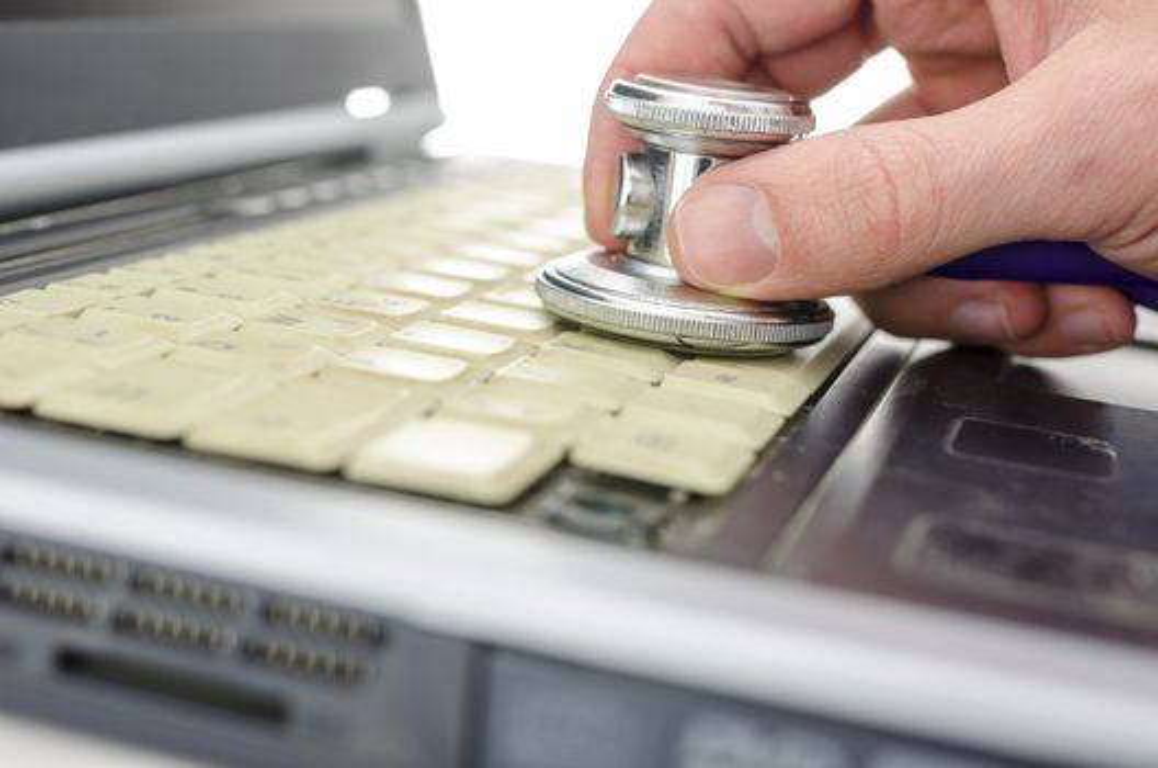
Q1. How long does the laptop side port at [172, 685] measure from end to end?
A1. about 2.6 centimeters

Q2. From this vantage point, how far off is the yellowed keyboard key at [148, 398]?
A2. about 24.0 centimeters

